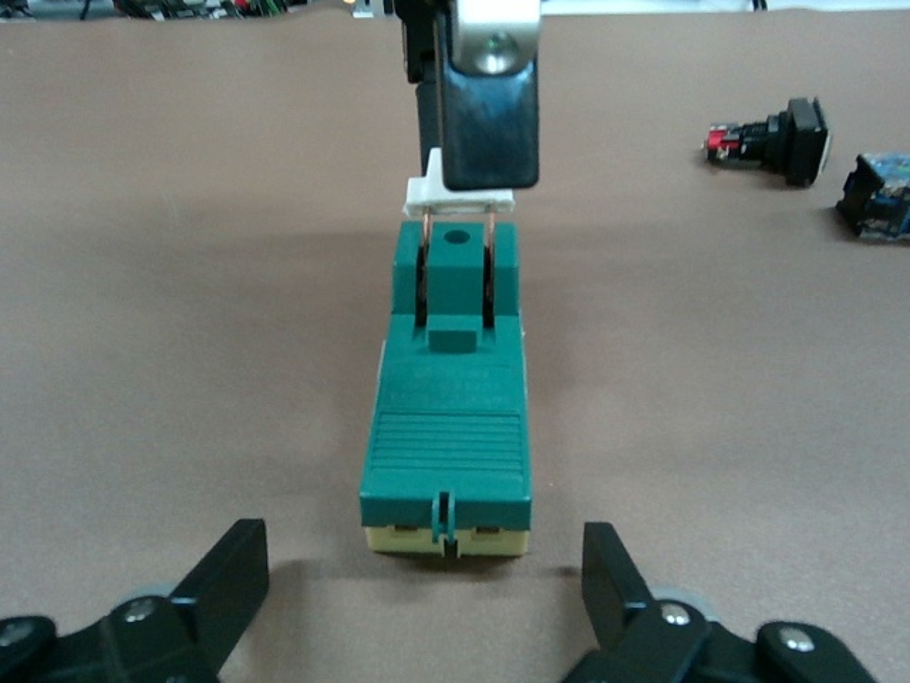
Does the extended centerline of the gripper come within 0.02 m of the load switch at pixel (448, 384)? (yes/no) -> no
